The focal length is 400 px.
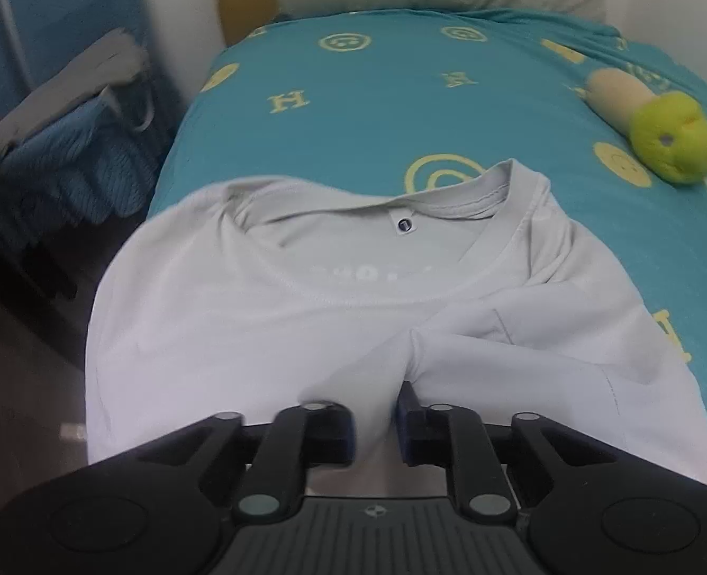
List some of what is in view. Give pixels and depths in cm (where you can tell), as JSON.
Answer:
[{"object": "small green plush toy", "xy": [671, 137]}, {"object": "teal bed sheet", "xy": [372, 106], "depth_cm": 32.1}, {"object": "pale grey T-shirt", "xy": [277, 328], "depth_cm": 17.0}]

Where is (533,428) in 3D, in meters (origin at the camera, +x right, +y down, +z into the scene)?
(0.044, 0.034, 0.085)

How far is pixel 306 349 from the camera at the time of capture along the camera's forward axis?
0.16 meters

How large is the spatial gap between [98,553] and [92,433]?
0.14 metres

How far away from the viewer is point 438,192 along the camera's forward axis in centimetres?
21.2

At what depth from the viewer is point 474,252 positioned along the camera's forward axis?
0.640ft

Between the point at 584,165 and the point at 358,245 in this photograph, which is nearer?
the point at 358,245

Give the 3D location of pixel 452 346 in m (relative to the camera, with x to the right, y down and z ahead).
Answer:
(0.036, 0.021, 0.139)

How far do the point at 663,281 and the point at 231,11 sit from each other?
815mm

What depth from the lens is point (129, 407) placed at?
0.15 m

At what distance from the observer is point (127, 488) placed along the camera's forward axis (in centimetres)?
5.8

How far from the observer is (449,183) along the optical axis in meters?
0.25

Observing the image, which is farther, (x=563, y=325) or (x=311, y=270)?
(x=311, y=270)

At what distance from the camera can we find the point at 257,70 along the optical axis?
1.305ft

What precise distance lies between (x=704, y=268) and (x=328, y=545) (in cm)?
30.3

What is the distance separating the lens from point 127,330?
0.18 meters

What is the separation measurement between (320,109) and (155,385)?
0.870ft

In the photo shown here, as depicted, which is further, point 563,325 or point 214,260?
point 214,260
